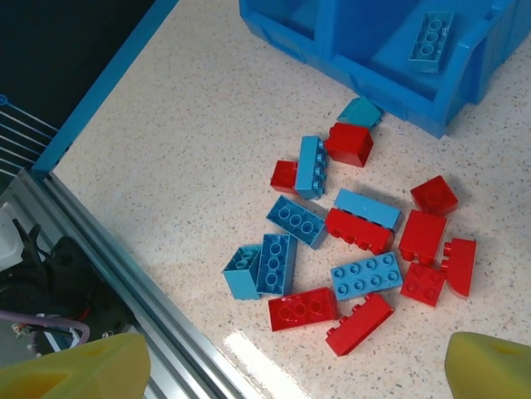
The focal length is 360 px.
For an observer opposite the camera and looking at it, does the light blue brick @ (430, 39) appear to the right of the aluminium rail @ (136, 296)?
no
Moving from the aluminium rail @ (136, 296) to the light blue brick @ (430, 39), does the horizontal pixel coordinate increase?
yes
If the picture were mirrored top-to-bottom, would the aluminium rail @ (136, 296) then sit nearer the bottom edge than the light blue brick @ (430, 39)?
no
